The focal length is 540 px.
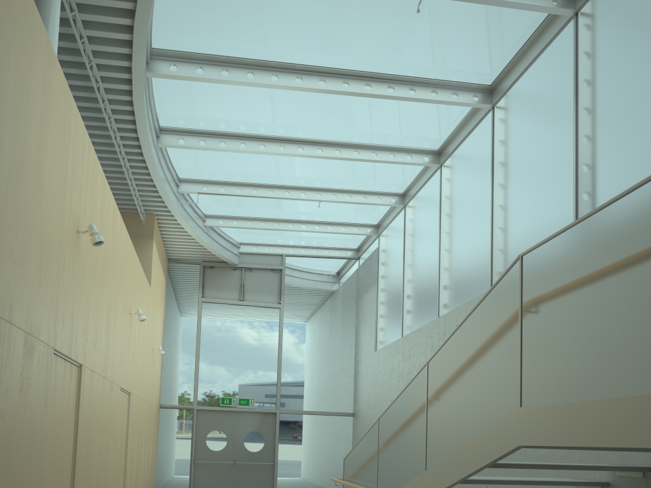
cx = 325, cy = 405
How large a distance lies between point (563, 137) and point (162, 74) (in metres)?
4.63

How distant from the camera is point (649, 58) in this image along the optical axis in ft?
15.1

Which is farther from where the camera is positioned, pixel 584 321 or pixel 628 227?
pixel 584 321

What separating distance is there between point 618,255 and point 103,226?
502cm

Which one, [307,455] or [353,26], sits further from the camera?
[307,455]

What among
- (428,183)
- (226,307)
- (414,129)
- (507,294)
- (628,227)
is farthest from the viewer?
(226,307)

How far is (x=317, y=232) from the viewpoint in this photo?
12012 millimetres

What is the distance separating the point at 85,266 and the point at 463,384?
11.8 feet

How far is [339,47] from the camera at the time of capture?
6355 mm

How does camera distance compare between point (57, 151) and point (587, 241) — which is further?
point (57, 151)

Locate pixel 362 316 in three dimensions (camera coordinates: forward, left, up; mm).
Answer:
(13221, -910, 2176)

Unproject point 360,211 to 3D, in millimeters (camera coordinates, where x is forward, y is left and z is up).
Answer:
(11402, -745, 4104)

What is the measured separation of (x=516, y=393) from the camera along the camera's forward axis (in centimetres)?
352

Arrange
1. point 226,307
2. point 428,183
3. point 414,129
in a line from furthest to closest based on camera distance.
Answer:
point 226,307
point 428,183
point 414,129

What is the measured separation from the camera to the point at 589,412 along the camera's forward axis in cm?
280

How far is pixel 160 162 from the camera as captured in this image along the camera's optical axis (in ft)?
27.5

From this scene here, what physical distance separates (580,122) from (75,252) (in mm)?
5052

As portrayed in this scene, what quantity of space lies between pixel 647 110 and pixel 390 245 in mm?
6994

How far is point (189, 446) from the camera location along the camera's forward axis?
1280 cm

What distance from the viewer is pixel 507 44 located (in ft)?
20.9

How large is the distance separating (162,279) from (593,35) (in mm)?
9079

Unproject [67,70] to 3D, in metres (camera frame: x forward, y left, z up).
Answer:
(5.89, 2.81, 3.65)

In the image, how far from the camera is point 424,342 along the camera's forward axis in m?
9.22
